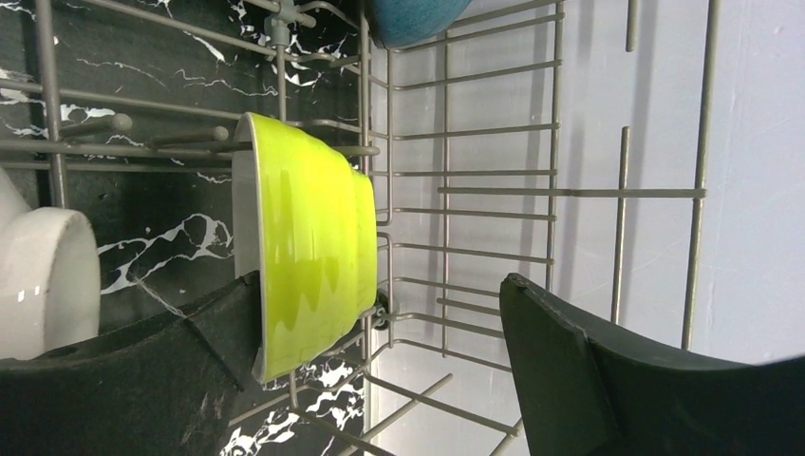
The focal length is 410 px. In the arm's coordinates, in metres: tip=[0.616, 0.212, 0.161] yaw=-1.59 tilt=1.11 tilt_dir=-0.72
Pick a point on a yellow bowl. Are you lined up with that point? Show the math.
Yellow bowl: at (303, 199)
Spot straight below the gripper: (355, 276)
Gap right in the picture ≈ -0.024 m
Gap up in the picture ≈ 0.031 m
Picture right, in the arm's axes = (cos(yaw), sin(yaw)) = (cos(-1.59), sin(-1.59)) = (-0.019, -1.000)
Picture up, in the arm's axes = (-sin(yaw), cos(yaw)) = (1.000, -0.019)
Move = gap right · picture right + gap up · picture up = -0.024 · (-0.019, -1.000) + 0.031 · (1.000, -0.019) = (0.031, 0.023) m
Target = tip + move = (0.616, 0.212) + (0.031, 0.023) = (0.647, 0.235) m
Length of the move = √(0.031² + 0.023²) = 0.039 m
Lined up (within 0.02 m)? 0.039 ≥ 0.02, so no
